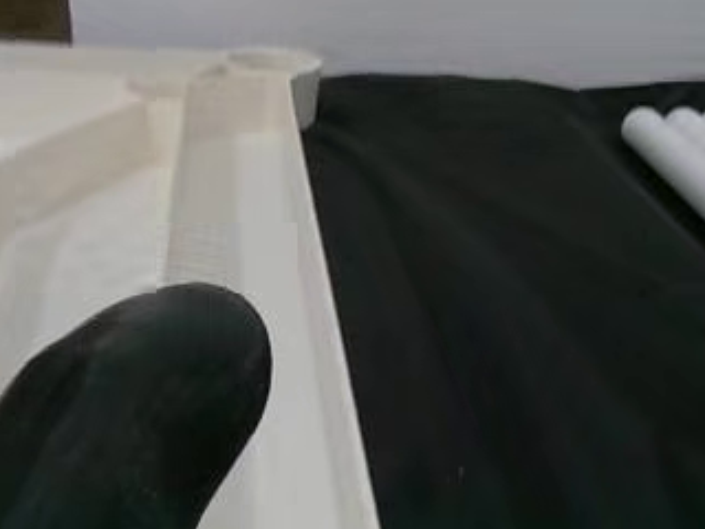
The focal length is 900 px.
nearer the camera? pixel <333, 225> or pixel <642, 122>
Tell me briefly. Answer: Between pixel <642, 122> and pixel <333, 225>, the nearer to the camera turns out to be pixel <333, 225>.
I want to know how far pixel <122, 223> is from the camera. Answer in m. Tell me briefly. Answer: Looking through the camera, pixel <122, 223> is about 0.380 m away.
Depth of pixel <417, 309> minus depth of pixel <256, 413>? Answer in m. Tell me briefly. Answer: The additional distance from the camera to pixel <417, 309>, beyond pixel <256, 413>, is 0.239 m.
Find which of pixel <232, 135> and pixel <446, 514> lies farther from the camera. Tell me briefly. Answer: Comparing pixel <232, 135> with pixel <446, 514>, the object at greater depth is pixel <232, 135>.
